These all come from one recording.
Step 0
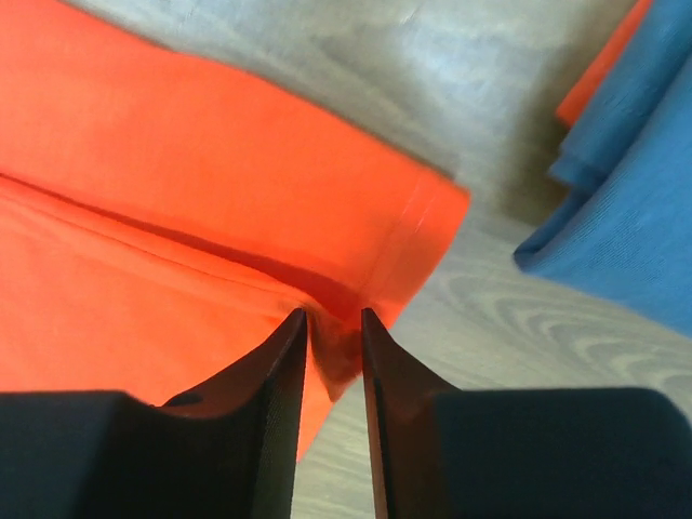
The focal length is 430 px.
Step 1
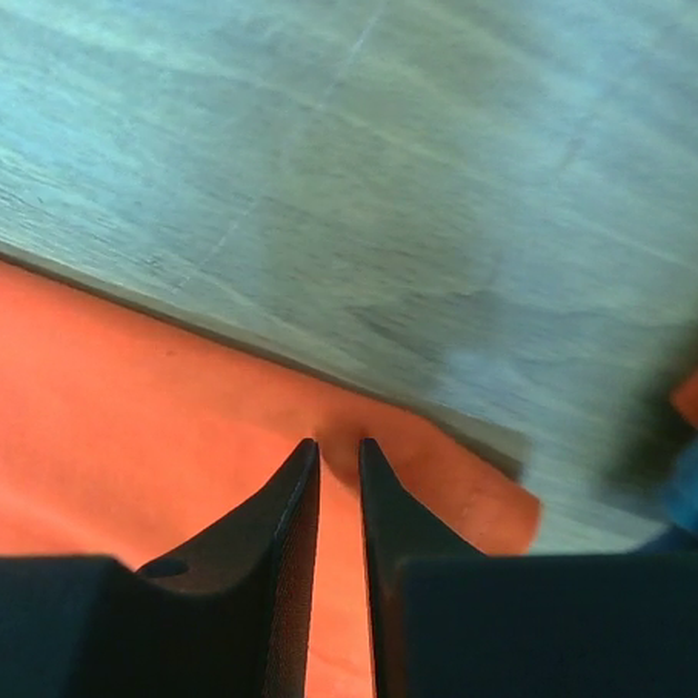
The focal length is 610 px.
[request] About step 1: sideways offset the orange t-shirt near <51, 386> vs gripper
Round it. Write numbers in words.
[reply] left: seven centimetres
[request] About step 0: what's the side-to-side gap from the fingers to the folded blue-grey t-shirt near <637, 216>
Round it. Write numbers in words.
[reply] right: eight centimetres
